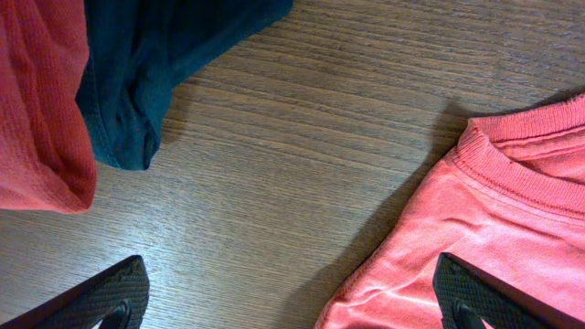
- If this photo were placed immediately to the left of another photo, would the navy garment at (157, 37) be closer to the join than to this photo's outer edge? Return JSON.
- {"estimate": "no"}
- Which way, left or right, is the correct direction to pan the camera to centre the navy garment at (157, 37)? Return JSON.
- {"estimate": "left"}
